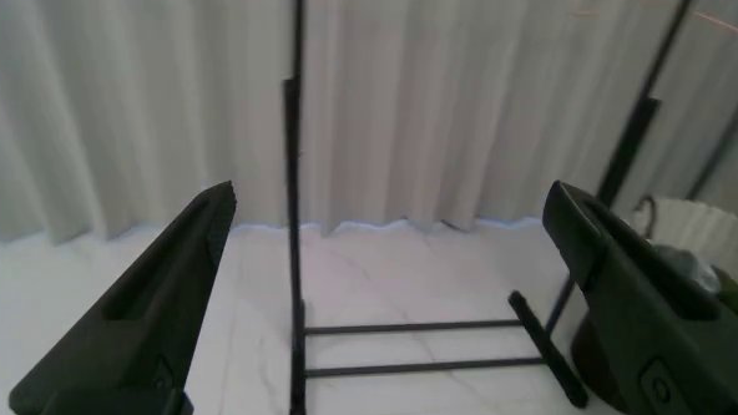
Input: I want to know how far the point at (x=536, y=380) is from the camera. No need to be exact.
Output: Approximately 44 inches.
Input: Estimate, in the real 3D scene, the distance from the point at (x=438, y=374) to the point at (x=333, y=90). No need to be exact.
Output: Approximately 36 inches.
Input: Between the point at (x=333, y=90) and the point at (x=485, y=166), which is at greater depth?
Output: The point at (x=485, y=166).
Input: Give me the range from the camera to the point at (x=408, y=396). No need to be exact.
Output: Approximately 40 inches.
Input: Estimate, in the real 3D scene, the distance from the point at (x=237, y=374) to the point at (x=485, y=166). No need to be exact.
Output: Approximately 43 inches.
Input: How far away does the point at (x=237, y=374) sit from the point where this was shot? No need to be exact.
Output: Approximately 41 inches.
Input: Depth estimate for the point at (x=438, y=374), please. No need to be exact.
Output: Approximately 43 inches.
Input: So how far away from us is the point at (x=182, y=95) in this picture? No need to be exact.
Output: Approximately 49 inches.
